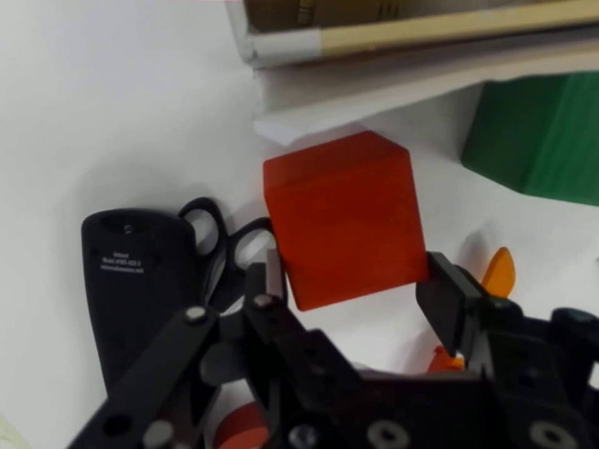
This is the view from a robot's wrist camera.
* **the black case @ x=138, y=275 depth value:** 169 mm
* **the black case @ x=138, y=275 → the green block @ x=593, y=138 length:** 168 mm
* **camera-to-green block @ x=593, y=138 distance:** 144 mm
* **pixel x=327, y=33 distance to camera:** 83 mm
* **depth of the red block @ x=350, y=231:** 156 mm
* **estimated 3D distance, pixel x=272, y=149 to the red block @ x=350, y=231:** 56 mm
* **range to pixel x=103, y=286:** 173 mm
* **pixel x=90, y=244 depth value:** 170 mm
